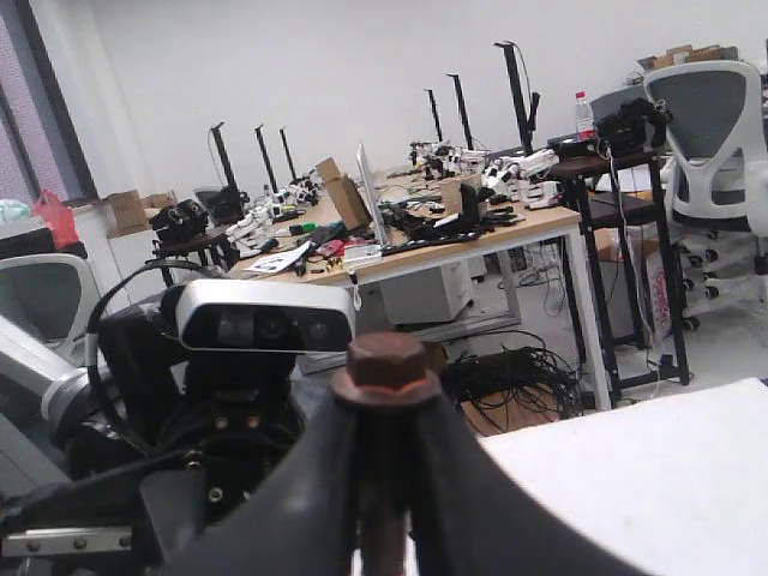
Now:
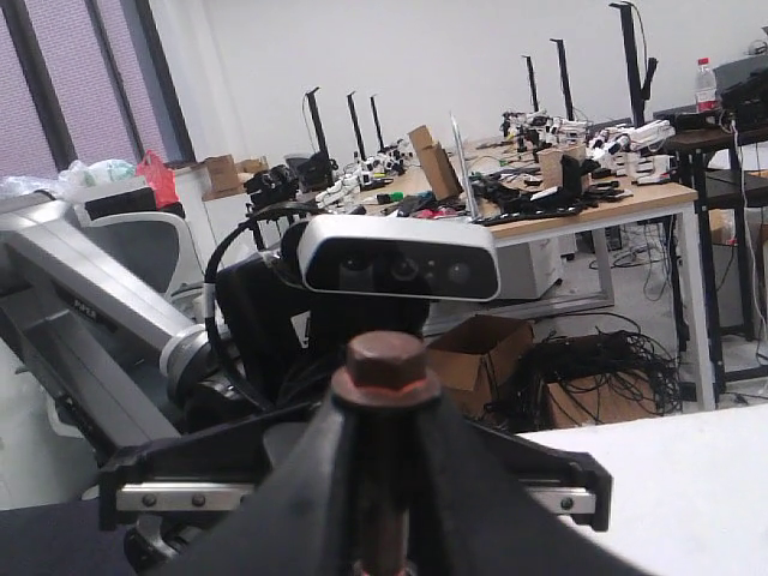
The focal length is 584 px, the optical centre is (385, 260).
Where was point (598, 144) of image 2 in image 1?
[493, 173]
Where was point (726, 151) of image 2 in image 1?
[608, 175]
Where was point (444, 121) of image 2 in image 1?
[352, 152]
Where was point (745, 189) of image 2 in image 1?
[624, 209]
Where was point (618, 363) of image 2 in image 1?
[523, 378]
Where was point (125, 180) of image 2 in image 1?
[20, 221]
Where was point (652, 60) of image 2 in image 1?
[535, 95]
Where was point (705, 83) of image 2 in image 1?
[583, 114]
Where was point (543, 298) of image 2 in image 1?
[456, 319]
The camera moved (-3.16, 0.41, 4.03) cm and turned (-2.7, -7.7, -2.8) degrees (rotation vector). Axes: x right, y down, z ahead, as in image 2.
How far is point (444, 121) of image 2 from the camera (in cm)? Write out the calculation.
Same point in image 1: (352, 152)
Lens distortion: small
Without the rotation = (352, 152) rotated by (2.7, 7.7, 2.8) degrees = (437, 123)
Parallax in x = 437 - 444 = -7 px, too small to triangulate
Depth ≈ 466.9 cm
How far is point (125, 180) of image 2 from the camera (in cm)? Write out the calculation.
Same point in image 1: (20, 221)
Lens distortion: small
Without the rotation = (20, 221) rotated by (2.7, 7.7, 2.8) degrees = (123, 182)
Parallax in x = 123 - 125 = -2 px, too small to triangulate
Depth ≈ 334.9 cm
